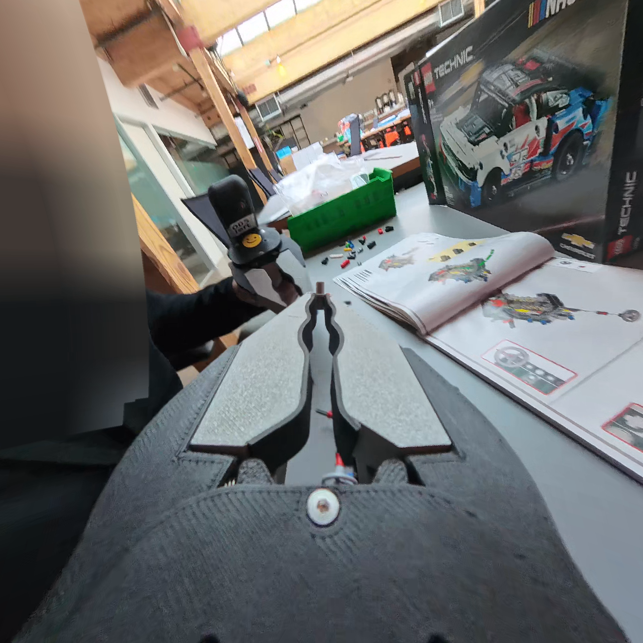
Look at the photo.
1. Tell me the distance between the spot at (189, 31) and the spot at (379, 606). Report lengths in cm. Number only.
591.7
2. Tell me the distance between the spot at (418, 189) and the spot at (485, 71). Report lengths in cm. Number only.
48.8
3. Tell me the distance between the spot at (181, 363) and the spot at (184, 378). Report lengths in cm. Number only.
98.3
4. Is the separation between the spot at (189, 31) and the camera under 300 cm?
No.
